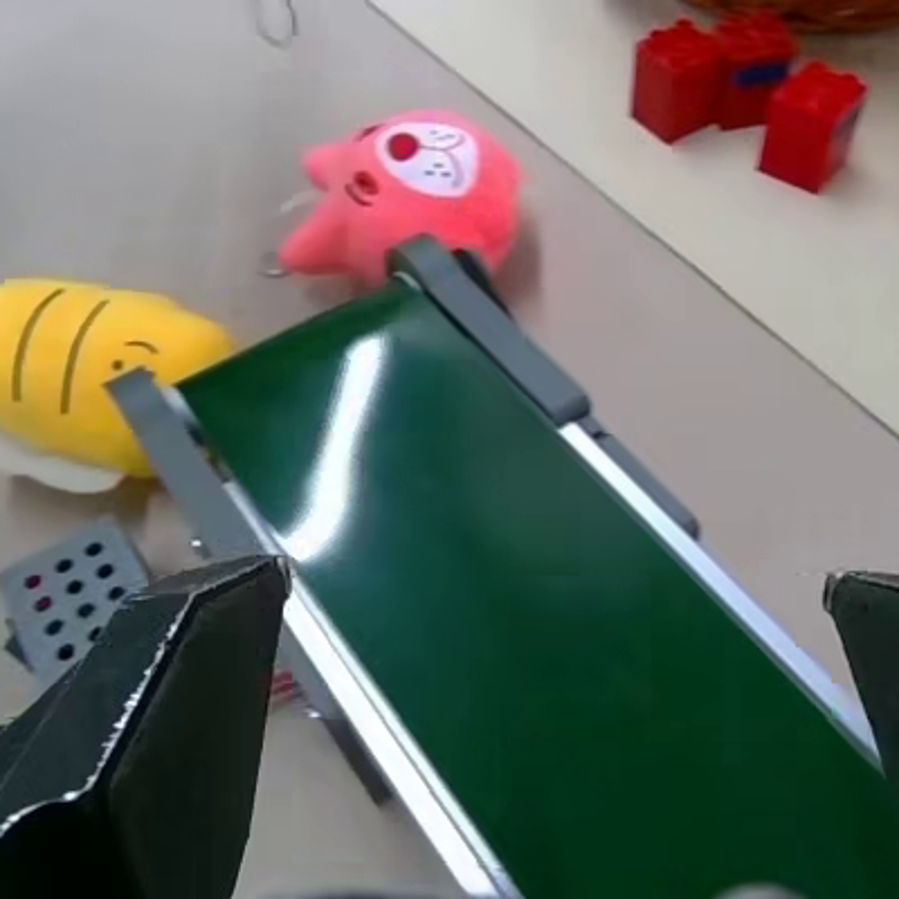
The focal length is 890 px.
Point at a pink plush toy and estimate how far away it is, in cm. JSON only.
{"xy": [414, 174], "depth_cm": 32.4}
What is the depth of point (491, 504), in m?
0.23
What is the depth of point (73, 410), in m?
0.29
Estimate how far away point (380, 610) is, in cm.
21.5
